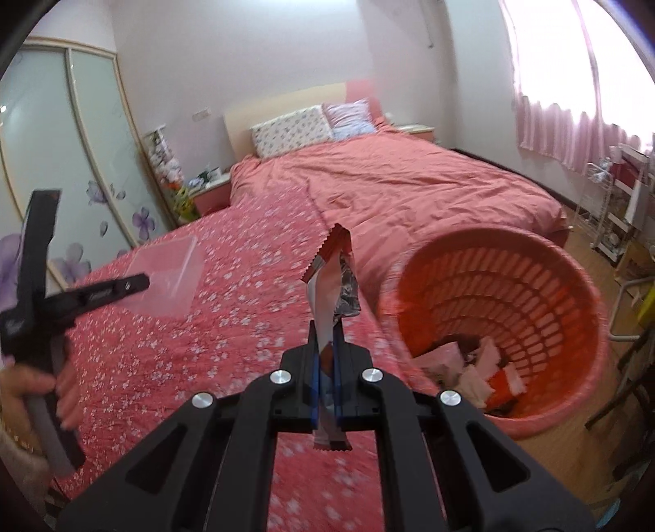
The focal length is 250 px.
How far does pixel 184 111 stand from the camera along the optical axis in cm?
173.6

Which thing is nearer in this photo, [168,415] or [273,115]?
[168,415]

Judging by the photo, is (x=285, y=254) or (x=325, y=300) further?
(x=285, y=254)

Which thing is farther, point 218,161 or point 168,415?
point 218,161

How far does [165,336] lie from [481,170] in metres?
1.41

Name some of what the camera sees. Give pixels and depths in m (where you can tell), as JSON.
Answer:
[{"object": "plain pink duvet", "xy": [409, 180], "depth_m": 1.071}, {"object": "sliding wardrobe door", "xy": [78, 145]}, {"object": "clear tray", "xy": [168, 278]}, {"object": "orange slatted basket", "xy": [508, 287], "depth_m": 0.315}]

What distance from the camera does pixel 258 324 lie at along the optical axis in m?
0.24

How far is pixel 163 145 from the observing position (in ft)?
5.65

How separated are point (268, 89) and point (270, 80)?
9.1 centimetres

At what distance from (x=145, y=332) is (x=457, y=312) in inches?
18.67

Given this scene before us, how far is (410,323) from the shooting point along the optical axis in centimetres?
27.2

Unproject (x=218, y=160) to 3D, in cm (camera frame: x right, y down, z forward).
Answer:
(-104.1, -104.1, 212.0)

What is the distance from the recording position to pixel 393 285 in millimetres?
256

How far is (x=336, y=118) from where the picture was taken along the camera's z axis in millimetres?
2001

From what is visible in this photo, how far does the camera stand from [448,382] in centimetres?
34.3

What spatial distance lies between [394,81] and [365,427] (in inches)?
114.97

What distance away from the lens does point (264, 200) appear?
0.51 metres

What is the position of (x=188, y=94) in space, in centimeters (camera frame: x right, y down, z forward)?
(-127.4, -160.3, 165.8)
